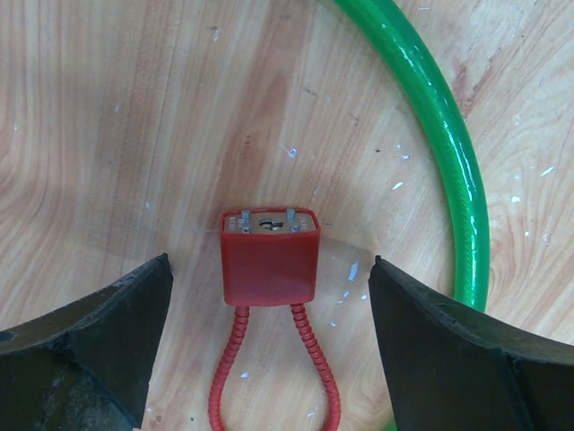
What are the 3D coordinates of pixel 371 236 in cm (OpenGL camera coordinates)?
(3.2, -0.8, -15.0)

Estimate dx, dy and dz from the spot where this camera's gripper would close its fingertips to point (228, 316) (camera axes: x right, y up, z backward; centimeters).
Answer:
(-1.8, -2.4, -1.3)

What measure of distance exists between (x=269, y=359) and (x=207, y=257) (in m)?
0.057

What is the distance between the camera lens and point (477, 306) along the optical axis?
0.154 meters

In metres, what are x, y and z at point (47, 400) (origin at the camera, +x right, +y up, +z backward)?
(-0.041, -0.032, -0.064)

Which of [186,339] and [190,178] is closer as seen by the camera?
[190,178]

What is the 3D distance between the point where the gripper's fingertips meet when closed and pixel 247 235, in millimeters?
25

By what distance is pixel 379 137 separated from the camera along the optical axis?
135 millimetres

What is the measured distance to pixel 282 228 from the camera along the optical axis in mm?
131

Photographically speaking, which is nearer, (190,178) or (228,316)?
(190,178)

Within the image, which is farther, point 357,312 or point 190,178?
point 357,312

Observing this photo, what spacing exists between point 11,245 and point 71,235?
0.082 feet

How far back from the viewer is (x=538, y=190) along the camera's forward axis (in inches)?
5.73

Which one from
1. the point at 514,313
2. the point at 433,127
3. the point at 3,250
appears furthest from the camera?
the point at 514,313

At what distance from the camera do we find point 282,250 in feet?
0.426

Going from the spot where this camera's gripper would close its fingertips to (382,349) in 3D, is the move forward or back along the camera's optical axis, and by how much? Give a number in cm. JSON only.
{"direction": "back", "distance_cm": 1.9}

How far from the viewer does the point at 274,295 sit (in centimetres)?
13.7

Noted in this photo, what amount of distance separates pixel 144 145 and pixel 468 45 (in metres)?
0.112

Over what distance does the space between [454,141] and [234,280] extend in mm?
86

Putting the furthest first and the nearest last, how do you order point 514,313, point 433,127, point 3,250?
point 514,313, point 3,250, point 433,127

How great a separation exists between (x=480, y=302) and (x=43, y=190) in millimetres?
171

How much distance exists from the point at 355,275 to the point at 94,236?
10.3 cm

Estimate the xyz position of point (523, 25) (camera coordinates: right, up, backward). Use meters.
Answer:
(0.074, 0.060, -0.124)

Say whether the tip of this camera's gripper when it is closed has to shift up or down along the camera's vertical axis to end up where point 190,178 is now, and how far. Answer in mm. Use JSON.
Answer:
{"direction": "up", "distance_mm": 32}

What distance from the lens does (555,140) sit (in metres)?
0.138

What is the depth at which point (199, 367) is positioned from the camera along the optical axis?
0.566 feet

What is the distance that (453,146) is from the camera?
128 mm
